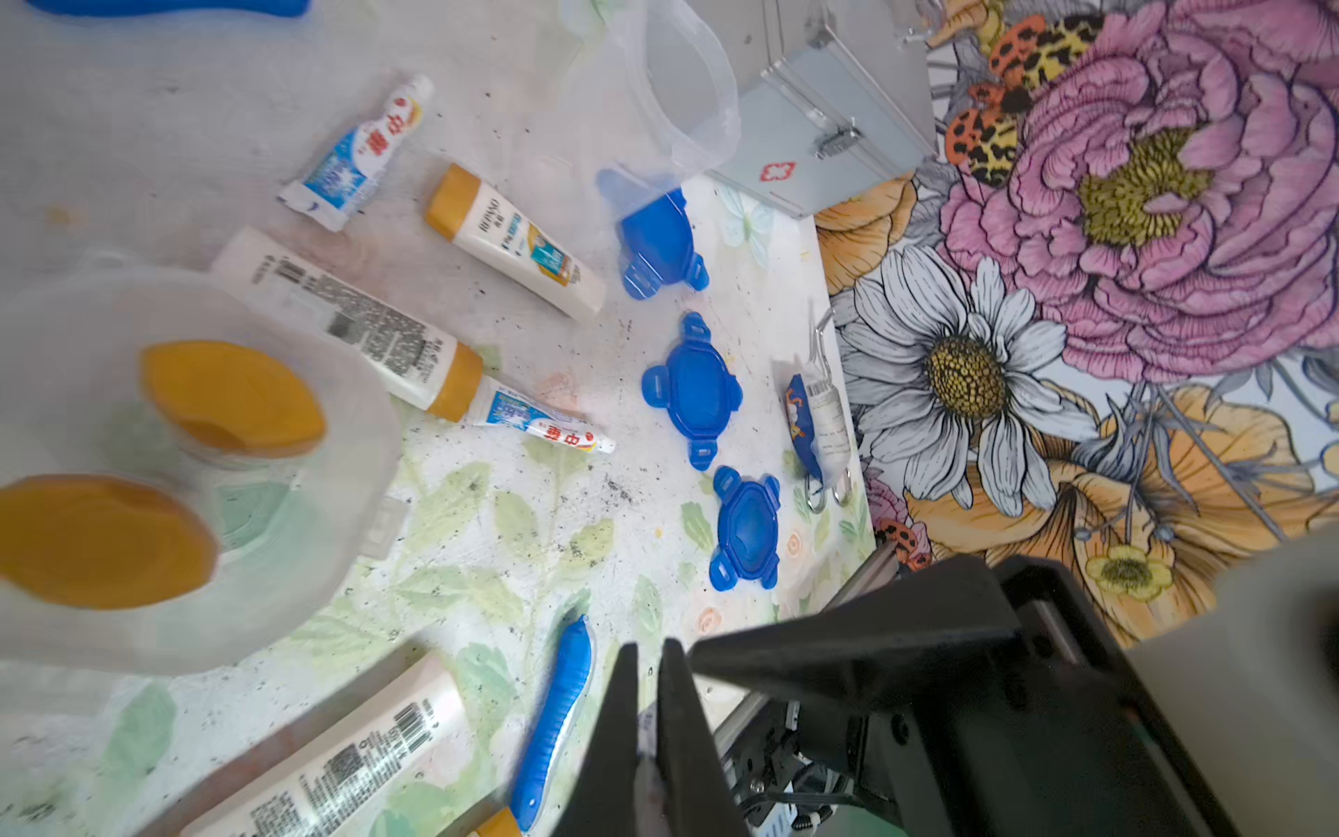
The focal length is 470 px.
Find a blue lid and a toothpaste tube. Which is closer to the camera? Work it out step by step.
Blue lid: at (694, 388), depth ≈ 40.7 cm
Toothpaste tube: at (341, 181), depth ≈ 23.6 cm
Depths: 23.6 < 40.7
Closer: toothpaste tube
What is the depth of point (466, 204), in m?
0.27
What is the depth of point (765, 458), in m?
0.48
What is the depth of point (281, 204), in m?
0.22
